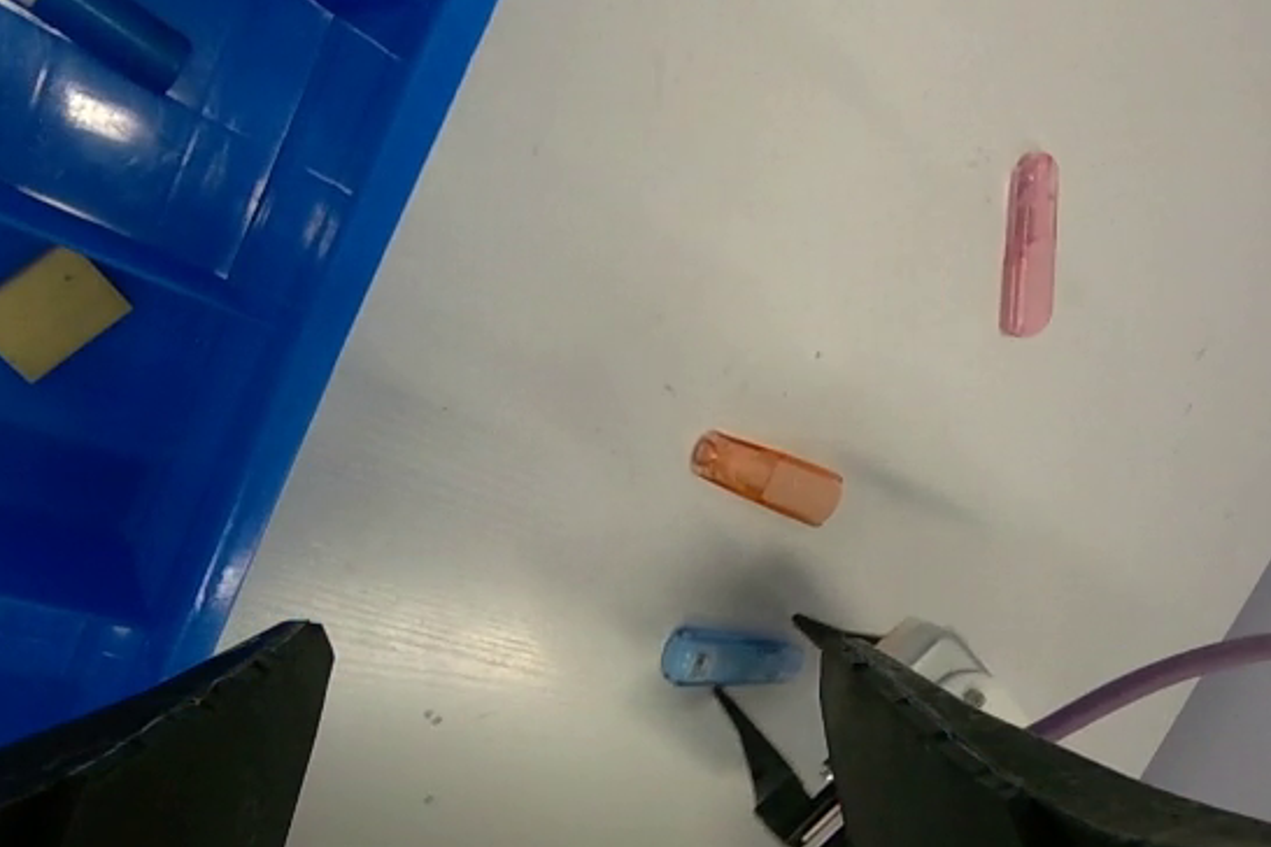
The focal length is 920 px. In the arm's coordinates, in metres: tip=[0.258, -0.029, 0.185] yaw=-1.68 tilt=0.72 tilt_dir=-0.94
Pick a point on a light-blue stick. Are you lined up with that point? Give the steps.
Light-blue stick: pixel (727, 657)
Going straight down, the gripper lands at: (286, 403)
Gap right in the image: about 0.182 m
Gap up in the image: about -0.147 m
Image right, in the arm's axes = (cos(yaw), sin(yaw)) = (cos(-1.68), sin(-1.68)) = (-0.109, -0.994)
Image up, in the arm's axes = (-sin(yaw), cos(yaw)) = (0.994, -0.109)
Move = gap right * image right + gap up * image up = 0.182 * (-0.109, -0.994) + (-0.147) * (0.994, -0.109) = (-0.166, -0.165) m
New position = tip + move = (0.258, -0.029) + (-0.166, -0.165) = (0.092, -0.194) m
Distance to move = sqrt((-0.166)^2 + (-0.165)^2) = 0.234 m
Lined up (within 0.02 m)? 0.234 >= 0.02, so no
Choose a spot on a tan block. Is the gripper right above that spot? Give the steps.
Tan block: pixel (47, 312)
Going straight down, the gripper lands at: (286, 403)
Gap right in the image: about -0.059 m
Gap up in the image: about 0.036 m
Image right, in the arm's axes = (cos(yaw), sin(yaw)) = (cos(-1.68), sin(-1.68)) = (-0.109, -0.994)
Image up, in the arm's axes = (-sin(yaw), cos(yaw)) = (0.994, -0.109)
Move = gap right * image right + gap up * image up = -0.059 * (-0.109, -0.994) + 0.036 * (0.994, -0.109) = (0.042, 0.055) m
New position = tip + move = (0.258, -0.029) + (0.042, 0.055) = (0.300, 0.026) m
Distance to move = sqrt(0.042^2 + 0.055^2) = 0.069 m
Lined up (within 0.02 m)? 0.069 >= 0.02, so no
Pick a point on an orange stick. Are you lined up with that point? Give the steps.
Orange stick: pixel (769, 478)
Going straight down, the gripper lands at: (286, 403)
Gap right in the image: about 0.194 m
Gap up in the image: about -0.058 m
Image right, in the arm's axes = (cos(yaw), sin(yaw)) = (cos(-1.68), sin(-1.68)) = (-0.109, -0.994)
Image up, in the arm's axes = (-sin(yaw), cos(yaw)) = (0.994, -0.109)
Move = gap right * image right + gap up * image up = 0.194 * (-0.109, -0.994) + (-0.058) * (0.994, -0.109) = (-0.079, -0.187) m
New position = tip + move = (0.258, -0.029) + (-0.079, -0.187) = (0.179, -0.216) m
Distance to move = sqrt((-0.079)^2 + (-0.187)^2) = 0.203 m
Lined up (within 0.02 m)? 0.203 >= 0.02, so no
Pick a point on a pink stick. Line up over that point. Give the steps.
Pink stick: pixel (1027, 243)
Going straight down, the gripper lands at: (286, 403)
Gap right in the image: about 0.343 m
Gap up in the image: about 0.032 m
Image right, in the arm's axes = (cos(yaw), sin(yaw)) = (cos(-1.68), sin(-1.68)) = (-0.109, -0.994)
Image up, in the arm's axes = (-sin(yaw), cos(yaw)) = (0.994, -0.109)
Move = gap right * image right + gap up * image up = 0.343 * (-0.109, -0.994) + 0.032 * (0.994, -0.109) = (-0.006, -0.344) m
New position = tip + move = (0.258, -0.029) + (-0.006, -0.344) = (0.252, -0.373) m
Distance to move = sqrt((-0.006)^2 + (-0.344)^2) = 0.344 m
Lined up before moving (within 0.02 m)? 0.344 >= 0.02, so no
